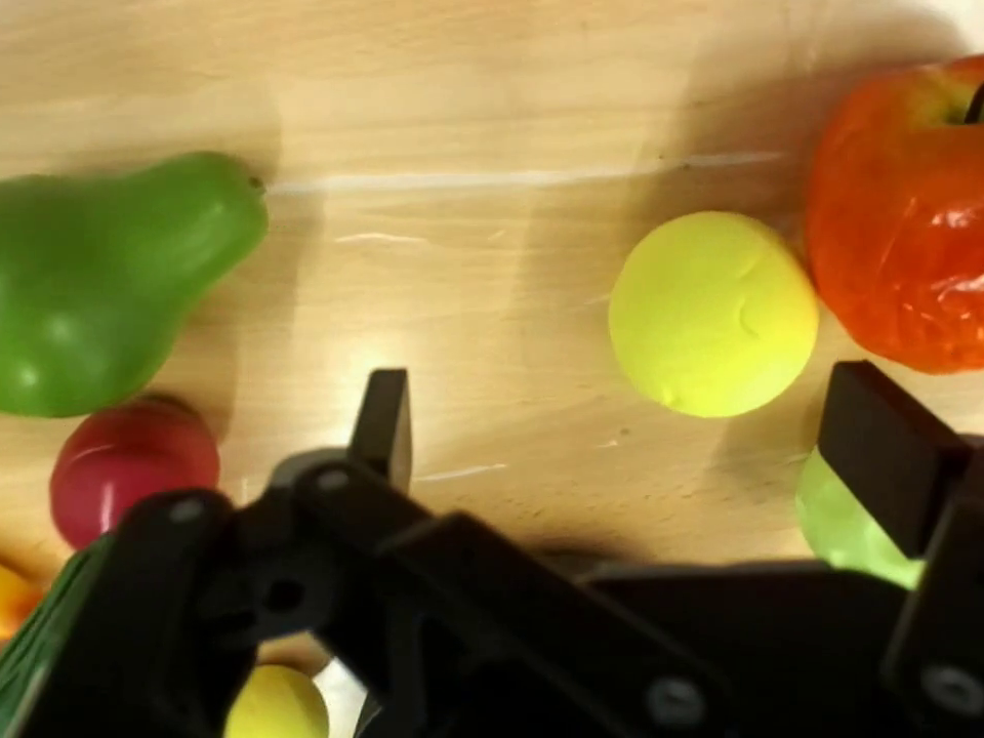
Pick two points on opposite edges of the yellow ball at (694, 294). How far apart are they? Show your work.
Actual span: about 5.9 cm
Opposite edges: (649, 232), (770, 400)
Span in pixels = sqrt((770 - 649)^2 + (400 - 232)^2) = 207 px
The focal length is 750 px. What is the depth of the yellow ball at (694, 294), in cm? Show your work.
Distance = focal length * actual span / span in pixels = 750 * 5.9 / 207 = 21.4 cm
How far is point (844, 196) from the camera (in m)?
0.19
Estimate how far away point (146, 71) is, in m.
0.21
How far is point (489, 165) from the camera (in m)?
0.22
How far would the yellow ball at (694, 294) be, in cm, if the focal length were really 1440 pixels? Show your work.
Distance = focal length * actual span / span in pixels = 1440 * 5.9 / 207 = 41.0 cm
